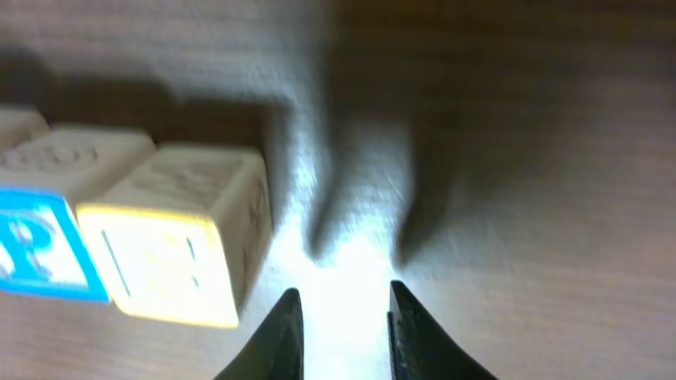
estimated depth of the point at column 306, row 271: 11 centimeters
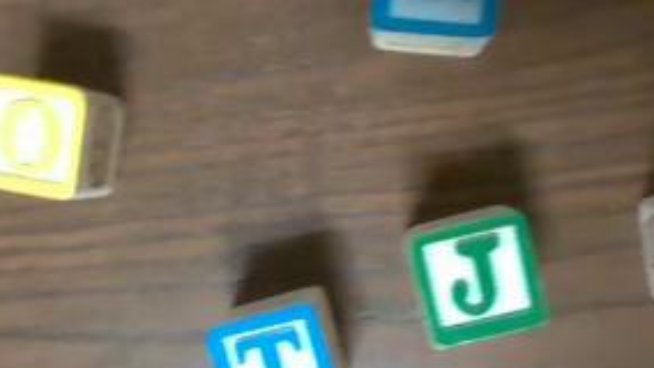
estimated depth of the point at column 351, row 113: 22 centimeters
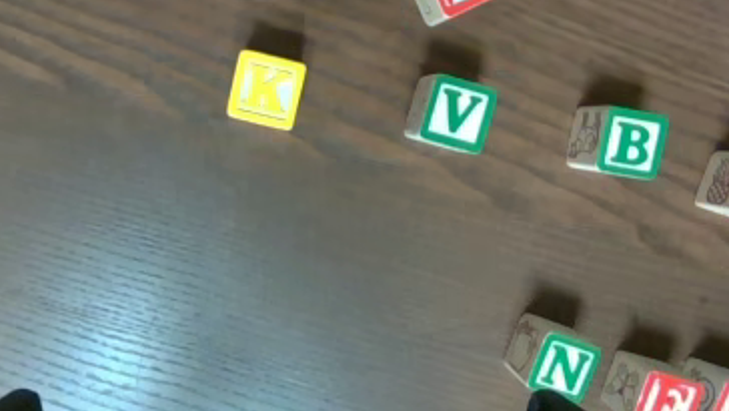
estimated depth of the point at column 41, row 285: 31 centimeters
